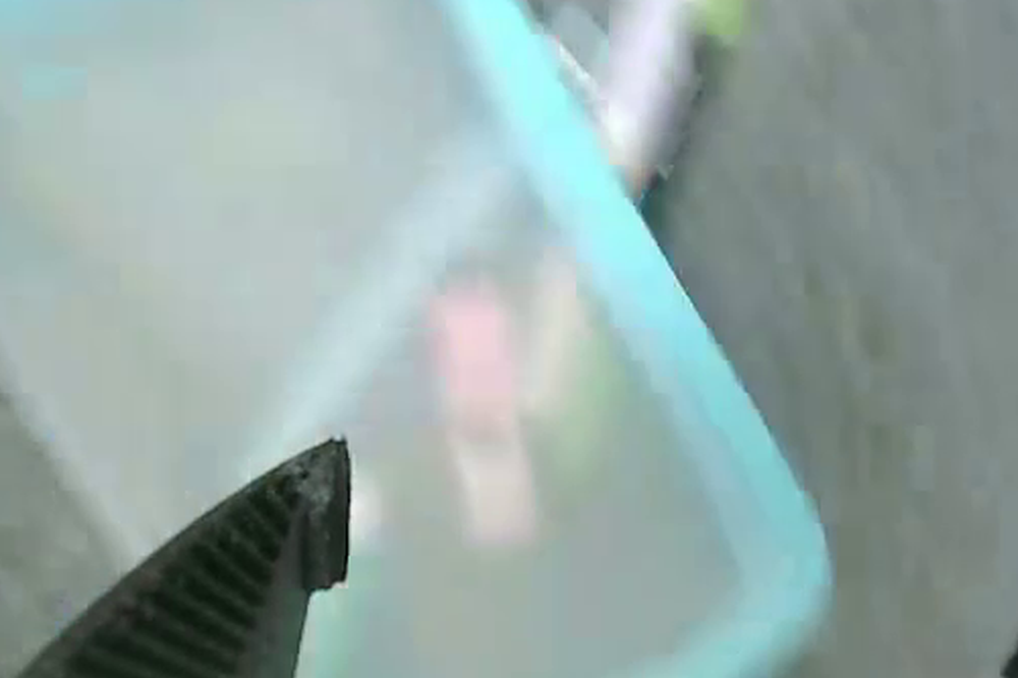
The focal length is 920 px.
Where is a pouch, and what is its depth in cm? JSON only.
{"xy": [371, 308], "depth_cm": 21.5}
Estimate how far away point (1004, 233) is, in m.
0.243
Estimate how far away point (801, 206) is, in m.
0.233
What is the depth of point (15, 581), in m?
0.207
